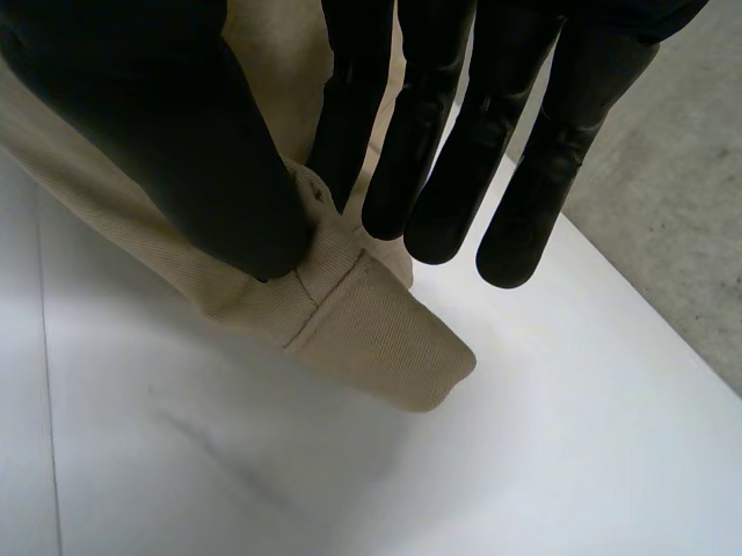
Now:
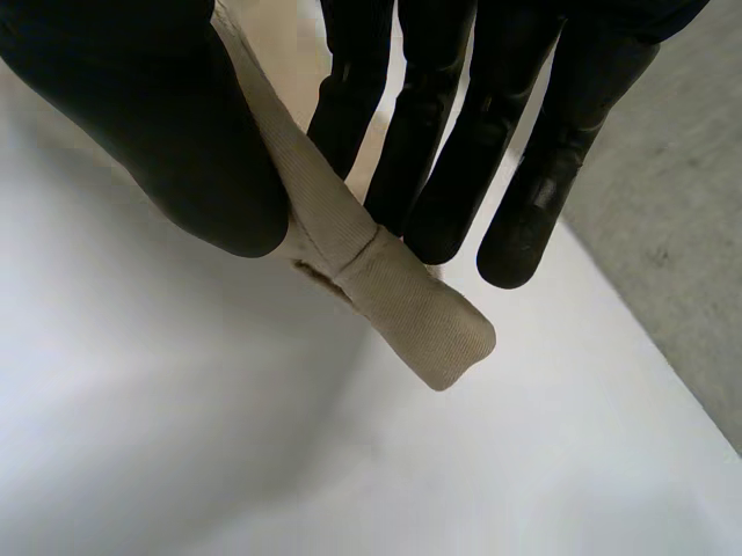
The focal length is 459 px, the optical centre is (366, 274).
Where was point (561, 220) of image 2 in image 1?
[599, 252]
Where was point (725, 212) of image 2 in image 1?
out of view
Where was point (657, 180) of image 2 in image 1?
[724, 189]
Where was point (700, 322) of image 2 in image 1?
out of view
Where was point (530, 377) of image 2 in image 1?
[587, 416]
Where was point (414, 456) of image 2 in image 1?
[355, 525]
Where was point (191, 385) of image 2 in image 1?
out of view
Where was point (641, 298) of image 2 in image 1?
[722, 346]
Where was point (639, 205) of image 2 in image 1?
[702, 223]
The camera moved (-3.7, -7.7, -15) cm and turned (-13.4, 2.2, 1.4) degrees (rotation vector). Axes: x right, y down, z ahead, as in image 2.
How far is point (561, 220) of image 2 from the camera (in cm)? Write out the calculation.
Same point in image 1: (599, 252)
Lens distortion: small
Corrected for the turn = (599, 252) rotated by (13.4, -2.2, -1.4) degrees = (584, 137)
Disparity in y = 137 - 220 = -83 px
Pixels from centre = 137 - 274 = -137 px
Depth = (focal length * move down - pixels from centre * move ahead) / disparity = (459 * (-7.7) - (-137) * (-15)) / (-83) = (-3534.3 - 2055) / (-83) = -5589.3 / (-83) = 67.3 cm
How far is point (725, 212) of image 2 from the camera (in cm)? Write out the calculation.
Same point in image 1: out of view, so can't triangulate
Depth ~ 53.8 cm
